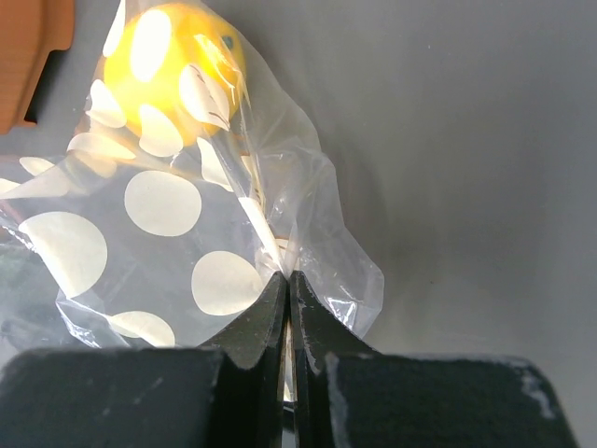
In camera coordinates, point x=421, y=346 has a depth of 18 cm.
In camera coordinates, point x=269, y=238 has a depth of 15 cm.
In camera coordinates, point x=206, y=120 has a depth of 16 cm.
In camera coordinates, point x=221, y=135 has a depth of 16 cm.
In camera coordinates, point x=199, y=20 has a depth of 15 cm.
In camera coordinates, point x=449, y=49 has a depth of 14 cm.
